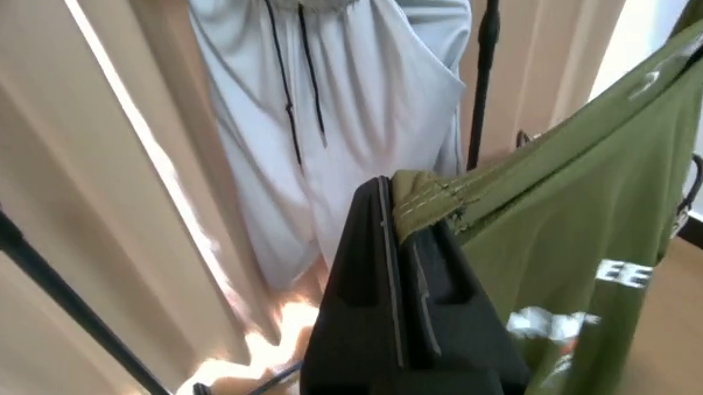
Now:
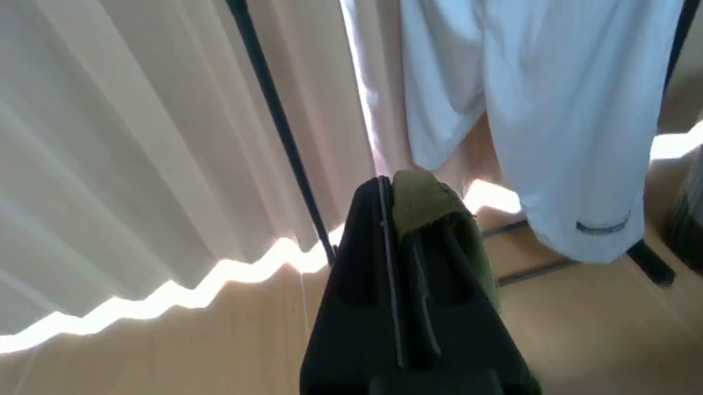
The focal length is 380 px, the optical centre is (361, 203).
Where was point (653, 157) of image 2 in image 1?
hidden
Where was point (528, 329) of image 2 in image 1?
out of view
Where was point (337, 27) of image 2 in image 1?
[157, 192]
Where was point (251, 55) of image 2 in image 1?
[42, 280]
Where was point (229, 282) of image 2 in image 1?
out of view
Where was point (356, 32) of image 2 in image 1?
[180, 194]
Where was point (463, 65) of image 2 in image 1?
[299, 219]
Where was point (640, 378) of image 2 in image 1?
out of view
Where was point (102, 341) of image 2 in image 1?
out of view
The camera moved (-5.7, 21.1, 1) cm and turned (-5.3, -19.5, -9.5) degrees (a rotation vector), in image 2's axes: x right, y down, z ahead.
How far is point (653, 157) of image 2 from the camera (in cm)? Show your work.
Match in image 1: hidden, so can't triangulate
Depth ~ 112.2 cm
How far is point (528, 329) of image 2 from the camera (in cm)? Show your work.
Match in image 1: out of view, so can't triangulate
Depth ~ 86.8 cm
